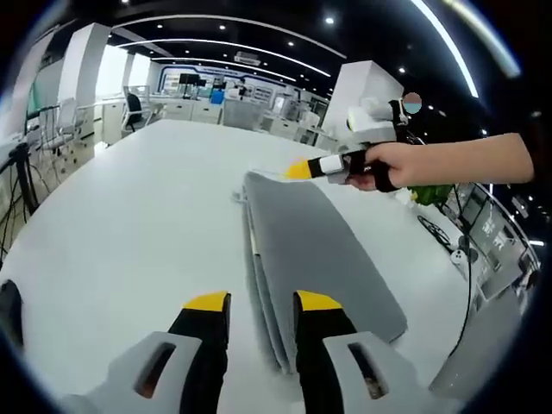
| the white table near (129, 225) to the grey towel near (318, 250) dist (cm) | 27 |
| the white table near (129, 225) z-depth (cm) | 19 |
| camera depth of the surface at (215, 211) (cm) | 28 |
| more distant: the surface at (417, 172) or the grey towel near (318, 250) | grey towel near (318, 250) |
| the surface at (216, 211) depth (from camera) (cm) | 28 |
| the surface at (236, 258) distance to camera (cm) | 21 |
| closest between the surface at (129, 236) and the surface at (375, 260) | surface at (129, 236) |
